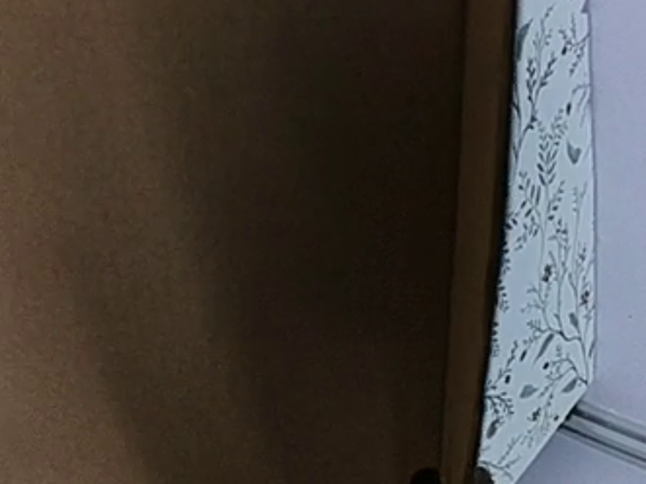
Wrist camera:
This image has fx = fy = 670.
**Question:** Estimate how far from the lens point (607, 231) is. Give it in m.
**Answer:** 0.511 m

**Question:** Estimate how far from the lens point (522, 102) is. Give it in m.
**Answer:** 0.387 m

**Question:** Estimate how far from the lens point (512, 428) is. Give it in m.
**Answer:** 0.514 m

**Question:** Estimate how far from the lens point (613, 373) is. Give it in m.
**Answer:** 0.597 m

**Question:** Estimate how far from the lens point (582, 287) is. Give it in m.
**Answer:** 0.530 m

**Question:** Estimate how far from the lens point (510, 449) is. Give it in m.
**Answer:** 0.522 m

